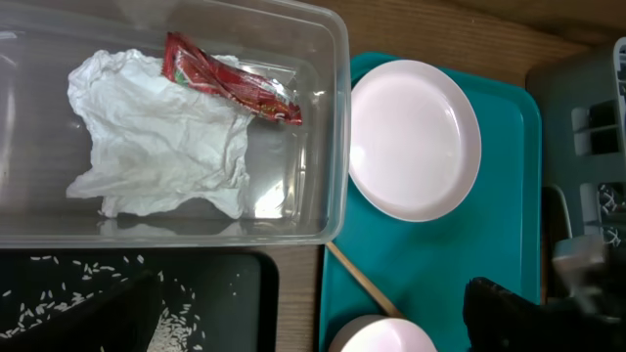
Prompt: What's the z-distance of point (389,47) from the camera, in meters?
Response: Estimated at 0.391 meters.

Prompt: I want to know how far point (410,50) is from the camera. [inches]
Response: About 15.8 inches.

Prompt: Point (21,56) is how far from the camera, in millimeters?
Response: Maybe 272 millimeters.

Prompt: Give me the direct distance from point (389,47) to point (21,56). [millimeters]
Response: I'd say 370 millimeters.

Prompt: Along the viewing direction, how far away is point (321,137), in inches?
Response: About 13.6 inches.

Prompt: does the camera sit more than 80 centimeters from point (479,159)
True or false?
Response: false

